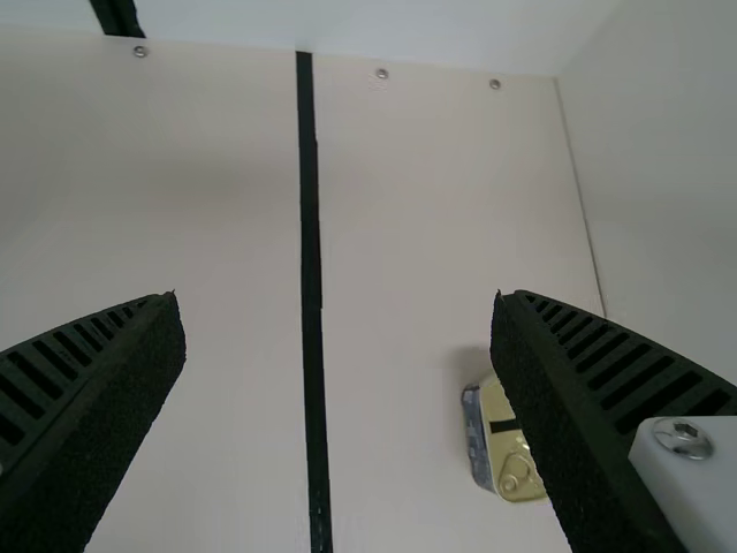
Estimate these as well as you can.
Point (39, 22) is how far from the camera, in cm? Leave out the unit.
44.4

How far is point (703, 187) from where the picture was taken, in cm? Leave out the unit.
37.7

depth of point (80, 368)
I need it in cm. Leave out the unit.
8.2

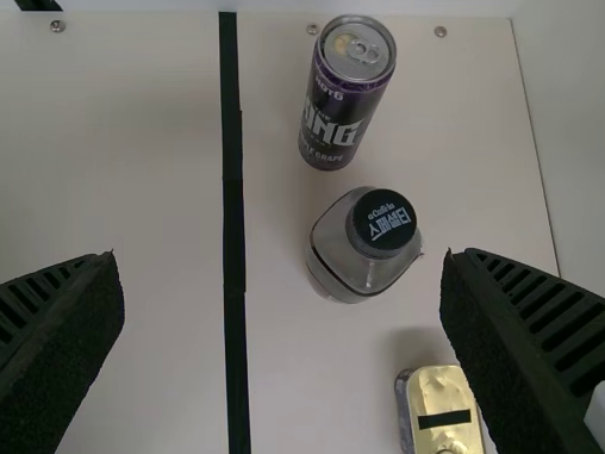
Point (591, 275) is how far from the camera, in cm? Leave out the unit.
40.7

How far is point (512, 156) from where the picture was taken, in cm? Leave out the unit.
47.5

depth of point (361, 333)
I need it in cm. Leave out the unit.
41.5

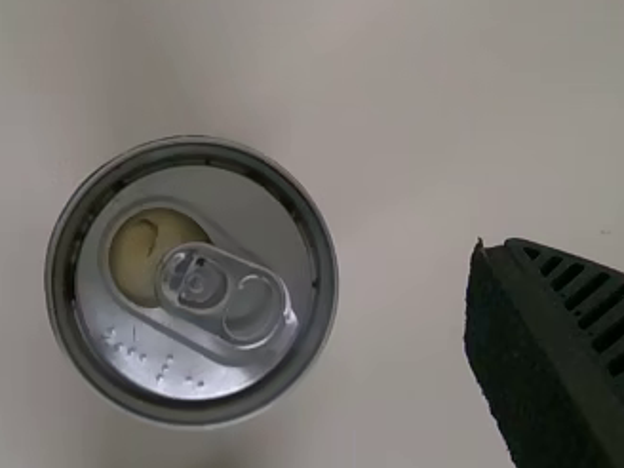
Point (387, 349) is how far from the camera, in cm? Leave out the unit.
30.3

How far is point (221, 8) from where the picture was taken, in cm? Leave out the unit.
29.1

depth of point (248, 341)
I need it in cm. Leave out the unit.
14.2

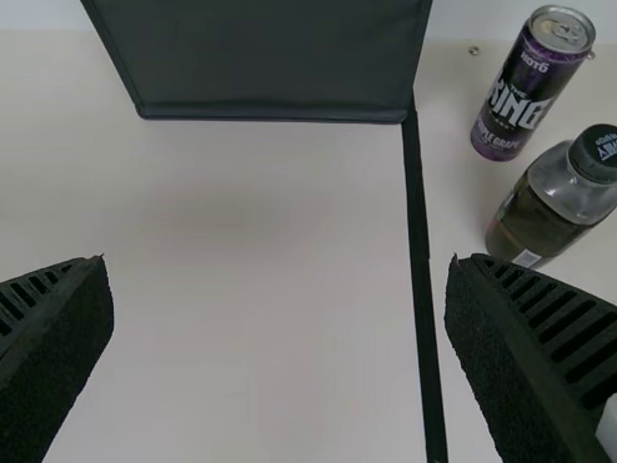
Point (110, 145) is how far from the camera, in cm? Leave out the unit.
52.4

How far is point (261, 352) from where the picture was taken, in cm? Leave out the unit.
42.9

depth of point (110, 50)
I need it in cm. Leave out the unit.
44.7

